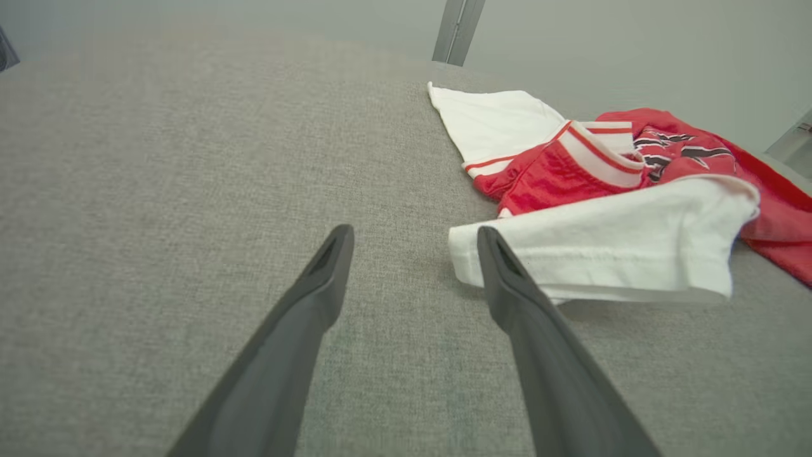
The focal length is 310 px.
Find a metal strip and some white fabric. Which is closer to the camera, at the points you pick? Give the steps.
Metal strip: at (460, 52), depth ≈ 68.3 cm
White fabric: at (632, 246), depth ≈ 14.3 cm
Comparison: 14.3 < 68.3
Answer: white fabric
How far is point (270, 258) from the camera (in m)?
0.150
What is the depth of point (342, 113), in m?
0.239
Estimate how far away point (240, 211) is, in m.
0.163
